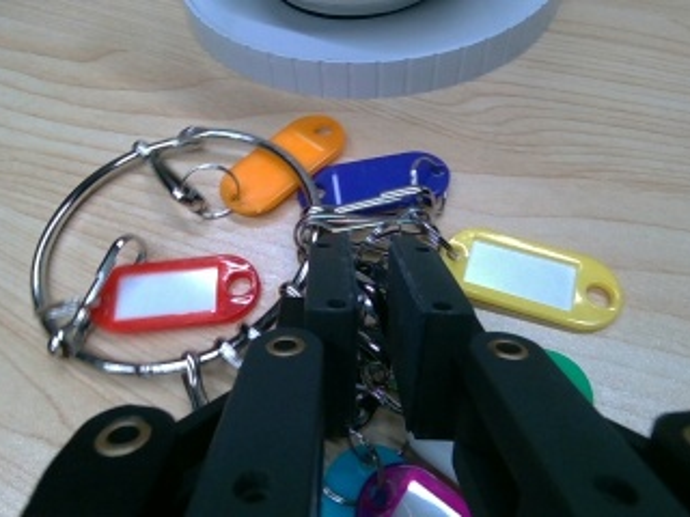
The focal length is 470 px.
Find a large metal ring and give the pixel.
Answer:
(76, 227)

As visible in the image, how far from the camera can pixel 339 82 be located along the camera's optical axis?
6.69 inches

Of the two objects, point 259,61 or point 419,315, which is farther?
point 259,61

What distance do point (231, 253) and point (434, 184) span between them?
66 millimetres

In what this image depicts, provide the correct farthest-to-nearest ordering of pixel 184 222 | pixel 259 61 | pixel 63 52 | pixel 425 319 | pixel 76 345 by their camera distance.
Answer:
pixel 63 52 → pixel 259 61 → pixel 184 222 → pixel 76 345 → pixel 425 319

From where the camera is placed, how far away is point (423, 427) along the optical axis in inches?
3.14

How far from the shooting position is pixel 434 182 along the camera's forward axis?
0.146 m

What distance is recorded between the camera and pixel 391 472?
0.270 feet

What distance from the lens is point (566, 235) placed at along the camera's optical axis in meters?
0.139

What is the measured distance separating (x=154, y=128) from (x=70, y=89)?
4.8cm

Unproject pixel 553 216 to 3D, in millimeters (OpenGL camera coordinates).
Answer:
(63, 13, -143)

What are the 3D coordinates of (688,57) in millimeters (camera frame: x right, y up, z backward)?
(128, 75, -178)

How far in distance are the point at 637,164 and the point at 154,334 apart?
157mm

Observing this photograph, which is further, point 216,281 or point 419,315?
point 216,281

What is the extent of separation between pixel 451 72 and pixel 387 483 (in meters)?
0.142

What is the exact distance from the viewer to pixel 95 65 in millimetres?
194

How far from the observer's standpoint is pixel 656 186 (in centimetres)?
14.7

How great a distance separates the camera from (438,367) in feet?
0.253
